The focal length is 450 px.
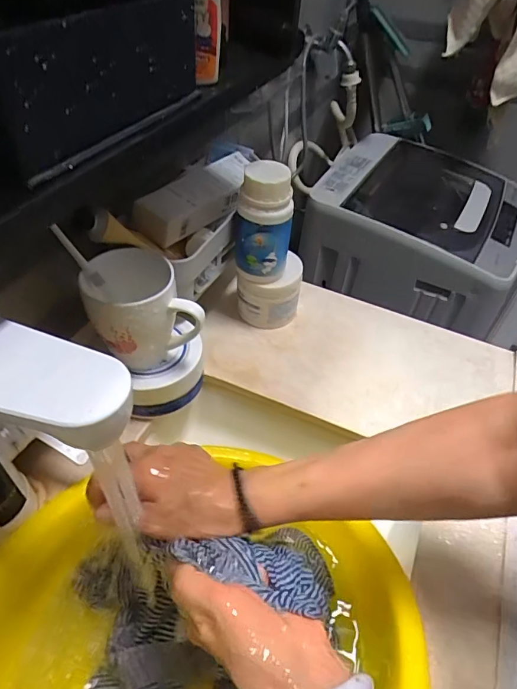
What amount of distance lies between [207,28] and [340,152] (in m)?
0.90

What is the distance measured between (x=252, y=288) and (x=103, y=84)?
33.0cm

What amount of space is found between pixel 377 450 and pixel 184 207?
33.4cm

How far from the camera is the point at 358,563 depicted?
0.43m

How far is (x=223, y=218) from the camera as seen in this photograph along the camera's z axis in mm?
564

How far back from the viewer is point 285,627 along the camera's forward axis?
0.848 feet

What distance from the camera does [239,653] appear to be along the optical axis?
247 millimetres

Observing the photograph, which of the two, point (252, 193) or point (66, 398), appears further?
point (252, 193)

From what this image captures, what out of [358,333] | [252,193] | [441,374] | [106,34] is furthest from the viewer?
[358,333]

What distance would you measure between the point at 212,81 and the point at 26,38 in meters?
0.18

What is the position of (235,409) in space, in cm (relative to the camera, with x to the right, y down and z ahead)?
(-2.8, 8.0, 55.6)

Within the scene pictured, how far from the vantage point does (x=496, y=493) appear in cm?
27.5

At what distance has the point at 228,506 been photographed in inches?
12.42

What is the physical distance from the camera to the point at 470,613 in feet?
1.23

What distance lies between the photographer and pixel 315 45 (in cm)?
83.1

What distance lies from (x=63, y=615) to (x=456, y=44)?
1239 mm

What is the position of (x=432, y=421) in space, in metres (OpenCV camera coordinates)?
(0.122, 0.054, 0.312)

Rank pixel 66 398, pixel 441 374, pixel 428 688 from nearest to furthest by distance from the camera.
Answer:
pixel 66 398
pixel 428 688
pixel 441 374

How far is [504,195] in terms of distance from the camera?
3.280 ft

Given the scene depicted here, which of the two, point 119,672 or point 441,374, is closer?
point 119,672

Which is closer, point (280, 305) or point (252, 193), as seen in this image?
point (252, 193)

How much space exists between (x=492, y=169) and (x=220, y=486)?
3.873 feet

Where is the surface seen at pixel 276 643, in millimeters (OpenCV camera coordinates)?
(10, 170, 251)
